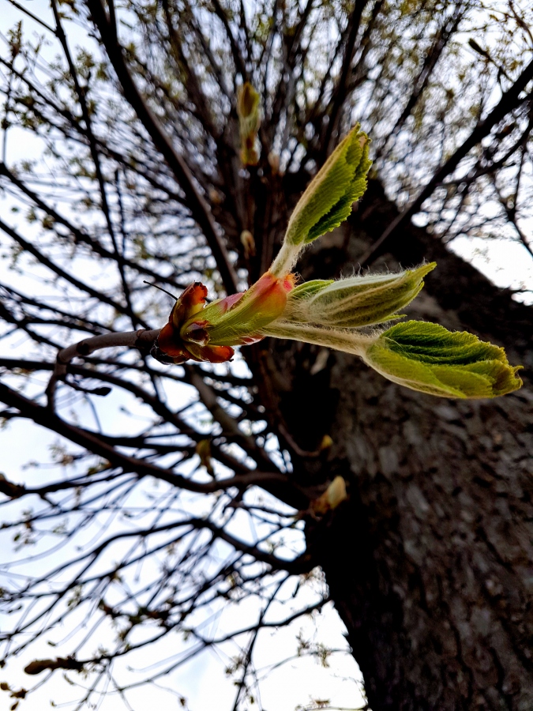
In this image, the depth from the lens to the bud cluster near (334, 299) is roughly eleven centimetres.
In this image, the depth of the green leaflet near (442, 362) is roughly eleven centimetres.
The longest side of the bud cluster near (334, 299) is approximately seven centimetres.
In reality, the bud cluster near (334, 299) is four centimetres wide.
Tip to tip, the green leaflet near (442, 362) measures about three centimetres.
